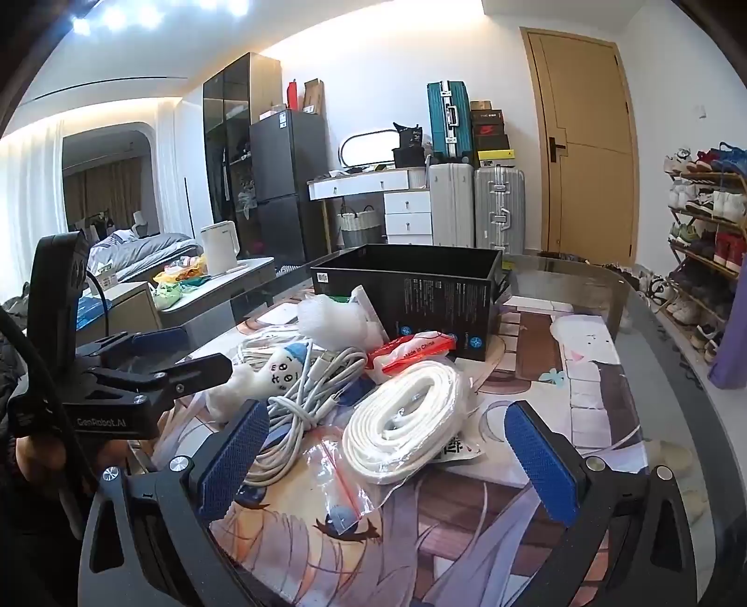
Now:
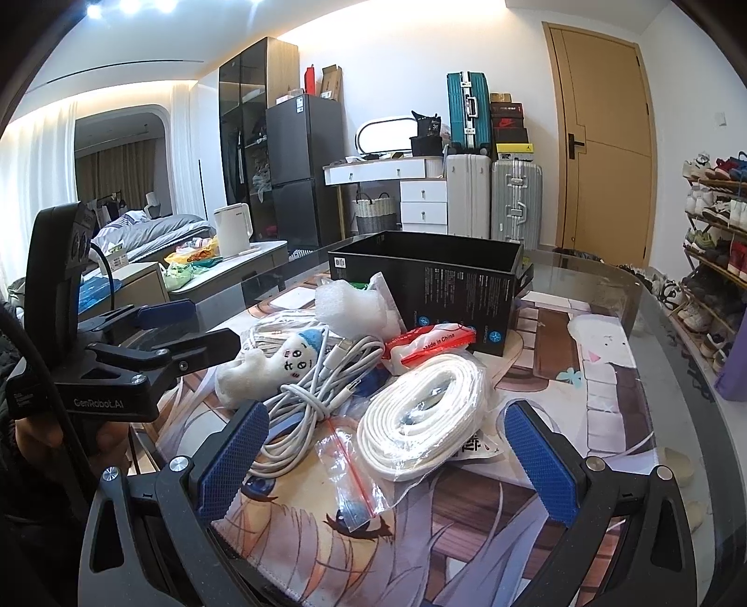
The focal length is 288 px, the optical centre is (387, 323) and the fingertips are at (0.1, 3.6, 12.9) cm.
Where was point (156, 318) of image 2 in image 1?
[150, 344]
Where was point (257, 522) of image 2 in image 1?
[250, 529]
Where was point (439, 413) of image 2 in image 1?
[418, 418]
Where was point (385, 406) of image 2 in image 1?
[368, 413]
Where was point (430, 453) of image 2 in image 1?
[411, 456]
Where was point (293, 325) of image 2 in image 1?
[279, 340]
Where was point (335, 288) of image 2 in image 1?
[316, 302]
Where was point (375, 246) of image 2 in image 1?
[357, 260]
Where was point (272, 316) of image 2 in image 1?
[259, 332]
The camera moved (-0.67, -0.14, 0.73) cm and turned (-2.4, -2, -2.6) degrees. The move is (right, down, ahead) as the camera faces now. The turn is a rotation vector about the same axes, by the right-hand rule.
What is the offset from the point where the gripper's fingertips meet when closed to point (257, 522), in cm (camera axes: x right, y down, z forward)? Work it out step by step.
Same point in image 1: (250, 529)
Lens distortion: too large to triangulate
Estimated depth ≈ 11.0 cm
Right of the camera ≈ -6.7 cm
Down from the camera ≈ 10.3 cm
Offset = (right, down, depth) - fingertips = (-6.7, 10.3, 11.0) - (0.1, 3.6, 12.9) = (-6.8, 6.7, -1.9) cm
Between the fingers? no
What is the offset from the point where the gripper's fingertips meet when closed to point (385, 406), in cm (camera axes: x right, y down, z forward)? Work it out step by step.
Same point in image 1: (368, 413)
Lens distortion: too large to triangulate
Estimated depth ≈ 15.7 cm
Right of the camera ≈ -0.1 cm
Down from the camera ≈ 4.7 cm
Offset = (right, down, depth) - fingertips = (-0.1, 4.7, 15.7) - (0.1, 3.6, 12.9) = (-0.2, 1.1, 2.8) cm
Between the fingers? no
